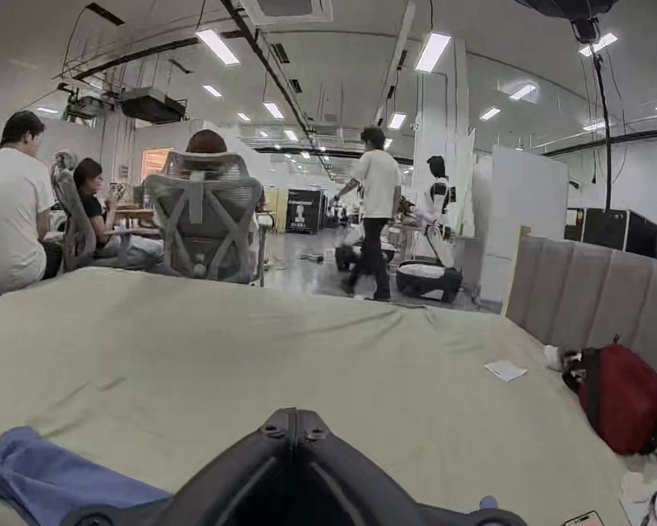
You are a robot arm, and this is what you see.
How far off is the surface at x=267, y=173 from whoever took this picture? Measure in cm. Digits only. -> 719
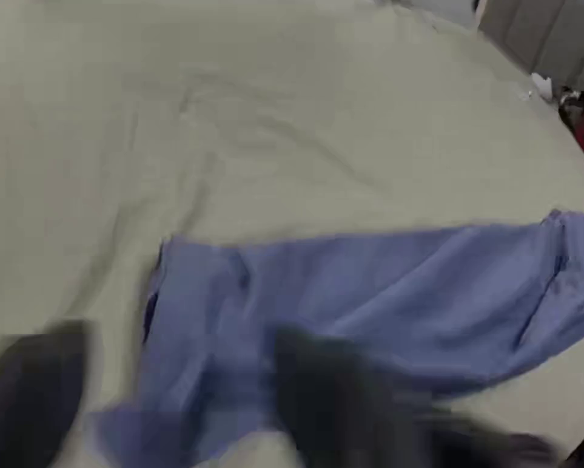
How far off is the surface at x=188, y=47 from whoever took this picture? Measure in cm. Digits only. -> 40
